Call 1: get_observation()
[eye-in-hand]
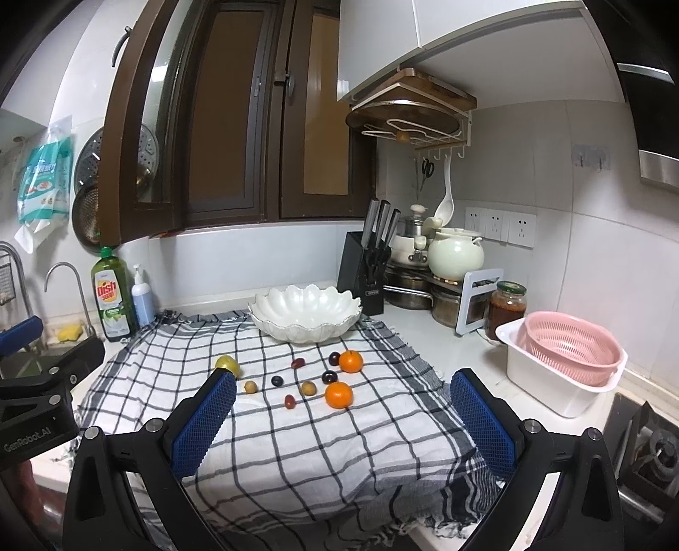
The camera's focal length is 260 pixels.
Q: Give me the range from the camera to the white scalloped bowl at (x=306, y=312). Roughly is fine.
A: 730mm
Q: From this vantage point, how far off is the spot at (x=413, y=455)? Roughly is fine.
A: 289mm
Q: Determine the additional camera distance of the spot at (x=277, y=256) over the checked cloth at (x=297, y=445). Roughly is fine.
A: 462mm
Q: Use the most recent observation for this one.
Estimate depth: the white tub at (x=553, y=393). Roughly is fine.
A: 318mm
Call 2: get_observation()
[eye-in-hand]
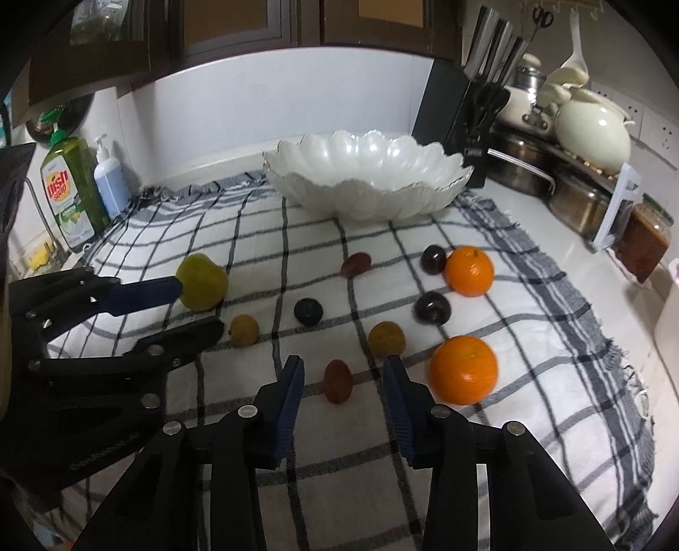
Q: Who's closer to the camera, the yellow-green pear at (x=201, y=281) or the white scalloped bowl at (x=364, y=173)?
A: The yellow-green pear
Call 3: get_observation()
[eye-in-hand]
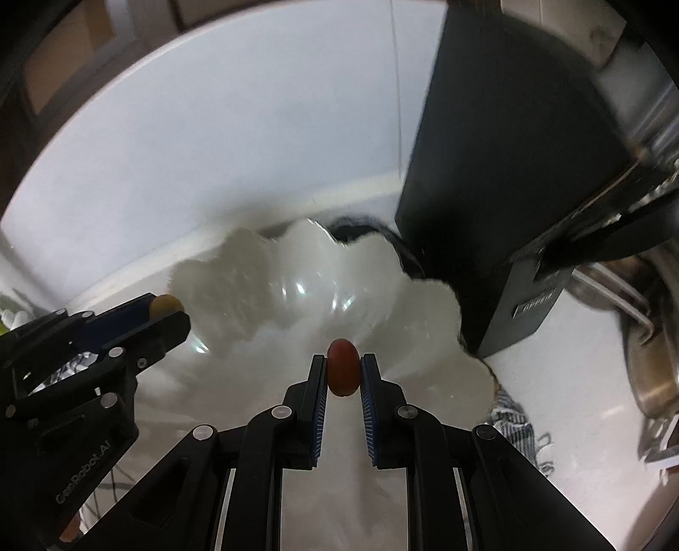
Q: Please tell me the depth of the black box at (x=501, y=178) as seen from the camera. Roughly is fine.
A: 88mm
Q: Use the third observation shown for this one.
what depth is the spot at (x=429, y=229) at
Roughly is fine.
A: 180mm
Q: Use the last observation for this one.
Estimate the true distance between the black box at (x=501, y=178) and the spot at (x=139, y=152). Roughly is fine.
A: 263mm
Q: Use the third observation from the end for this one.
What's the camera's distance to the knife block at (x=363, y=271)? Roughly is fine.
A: 704mm
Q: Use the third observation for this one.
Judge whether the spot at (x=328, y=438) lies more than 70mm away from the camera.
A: Yes
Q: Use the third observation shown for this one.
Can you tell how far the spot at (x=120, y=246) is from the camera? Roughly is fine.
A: 216mm
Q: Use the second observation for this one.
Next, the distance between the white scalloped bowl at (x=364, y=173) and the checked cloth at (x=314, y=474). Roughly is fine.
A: 412mm
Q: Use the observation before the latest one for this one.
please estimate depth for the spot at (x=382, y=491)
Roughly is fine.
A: 112mm
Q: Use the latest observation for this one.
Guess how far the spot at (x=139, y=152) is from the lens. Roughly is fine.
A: 151mm
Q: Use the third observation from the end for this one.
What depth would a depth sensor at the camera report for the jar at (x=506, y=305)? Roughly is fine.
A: 545mm
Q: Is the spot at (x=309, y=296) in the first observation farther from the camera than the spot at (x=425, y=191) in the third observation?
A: Yes
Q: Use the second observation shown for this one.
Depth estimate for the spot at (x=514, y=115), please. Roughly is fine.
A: 334mm
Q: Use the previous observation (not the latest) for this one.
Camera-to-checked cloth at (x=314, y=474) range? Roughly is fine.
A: 120mm
